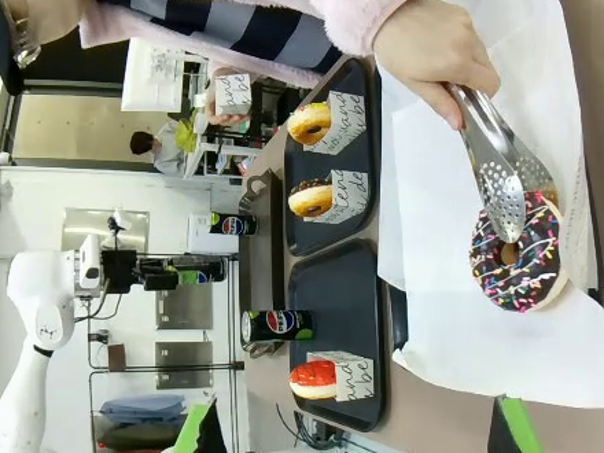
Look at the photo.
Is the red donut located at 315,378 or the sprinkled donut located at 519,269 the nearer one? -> the sprinkled donut
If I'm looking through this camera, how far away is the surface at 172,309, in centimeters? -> 367.5 cm
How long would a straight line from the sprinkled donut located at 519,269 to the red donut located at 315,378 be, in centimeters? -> 35.6 cm
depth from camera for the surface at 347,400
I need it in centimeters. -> 64.0 cm
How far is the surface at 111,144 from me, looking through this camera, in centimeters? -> 404.3 cm
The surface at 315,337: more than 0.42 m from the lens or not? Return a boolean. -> true
